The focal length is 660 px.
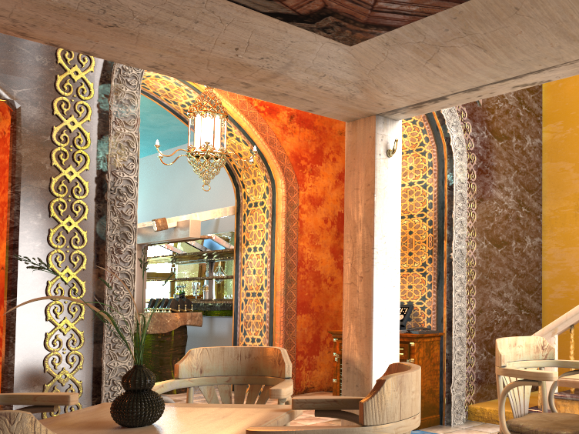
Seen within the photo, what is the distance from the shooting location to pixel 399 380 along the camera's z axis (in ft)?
7.41

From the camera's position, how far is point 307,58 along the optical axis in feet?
10.00

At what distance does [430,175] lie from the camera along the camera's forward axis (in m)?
7.54

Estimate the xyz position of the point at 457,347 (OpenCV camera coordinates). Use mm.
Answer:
(1878, 1453, 7056)

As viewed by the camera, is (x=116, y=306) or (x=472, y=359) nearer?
(x=116, y=306)

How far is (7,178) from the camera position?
4734 millimetres

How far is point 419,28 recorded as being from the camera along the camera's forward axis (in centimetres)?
272

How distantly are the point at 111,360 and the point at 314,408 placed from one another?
2.39 meters

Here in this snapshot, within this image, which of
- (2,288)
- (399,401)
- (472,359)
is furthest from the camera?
(472,359)

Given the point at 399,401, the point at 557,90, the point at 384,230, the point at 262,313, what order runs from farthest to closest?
1. the point at 262,313
2. the point at 557,90
3. the point at 384,230
4. the point at 399,401

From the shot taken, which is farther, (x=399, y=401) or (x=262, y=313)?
(x=262, y=313)

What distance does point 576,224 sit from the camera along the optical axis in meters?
8.08

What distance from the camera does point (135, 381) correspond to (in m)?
2.66

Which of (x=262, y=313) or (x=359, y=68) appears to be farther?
(x=262, y=313)

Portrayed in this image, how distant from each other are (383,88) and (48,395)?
2.12 m

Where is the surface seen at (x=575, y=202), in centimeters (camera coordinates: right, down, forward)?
(371, -21, 813)

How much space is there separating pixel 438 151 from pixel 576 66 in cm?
468

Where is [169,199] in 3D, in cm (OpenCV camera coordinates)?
(-231, -32, 1381)

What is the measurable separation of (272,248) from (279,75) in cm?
684

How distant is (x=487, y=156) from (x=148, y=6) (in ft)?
19.6

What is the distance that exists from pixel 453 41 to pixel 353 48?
475mm

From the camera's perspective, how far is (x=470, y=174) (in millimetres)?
7603

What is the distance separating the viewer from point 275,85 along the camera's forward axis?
3284mm
